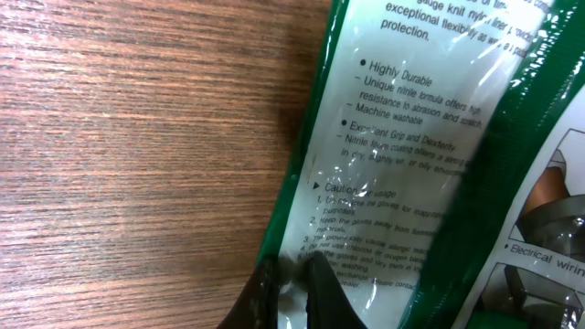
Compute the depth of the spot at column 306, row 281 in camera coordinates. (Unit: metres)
Roughly 0.084 m
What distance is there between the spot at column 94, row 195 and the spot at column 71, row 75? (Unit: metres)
Roughly 0.030 m
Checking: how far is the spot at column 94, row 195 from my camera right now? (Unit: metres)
Roughly 0.078 m
